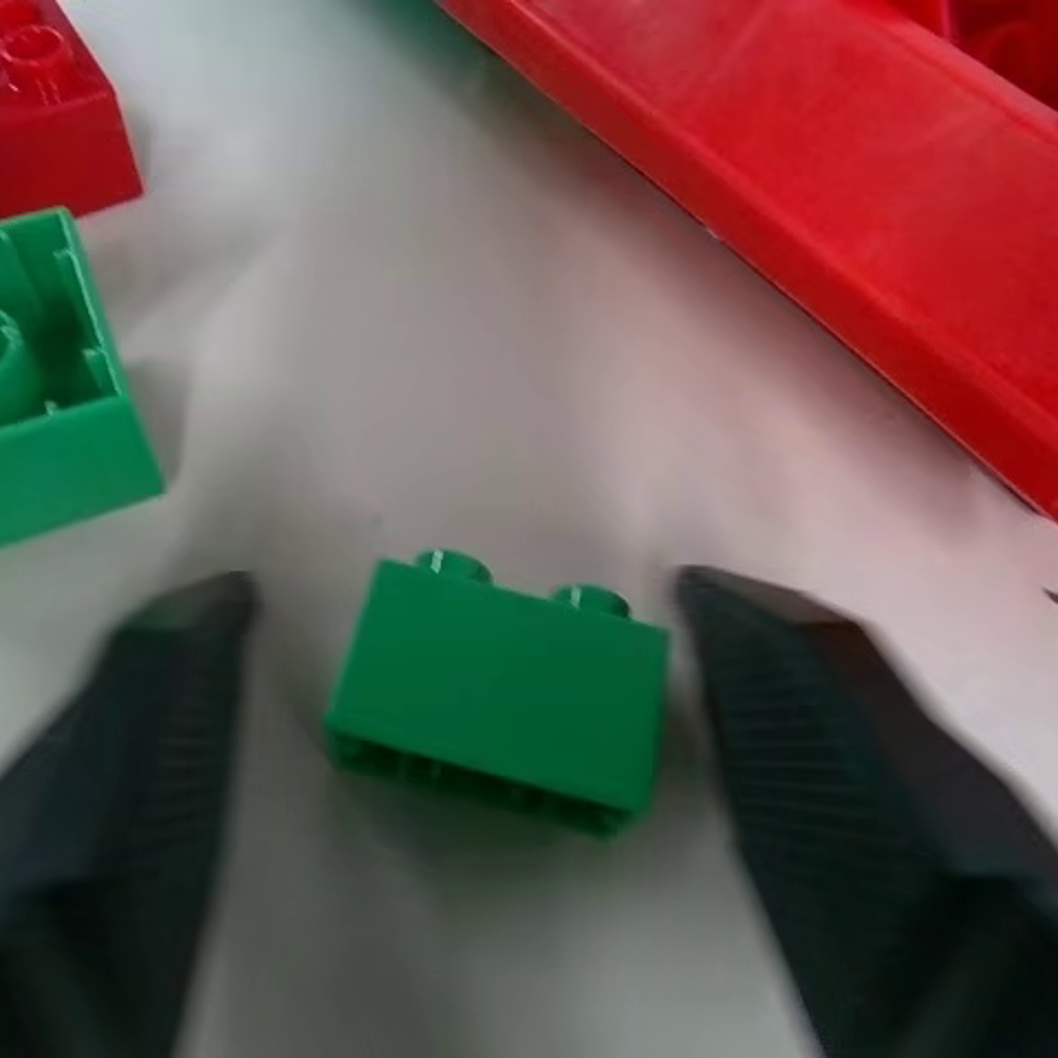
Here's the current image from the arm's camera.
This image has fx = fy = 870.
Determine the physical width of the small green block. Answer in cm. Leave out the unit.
2.2
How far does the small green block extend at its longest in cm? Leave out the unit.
3.2
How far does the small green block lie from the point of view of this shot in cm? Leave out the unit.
8.6
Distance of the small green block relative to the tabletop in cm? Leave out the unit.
5.1
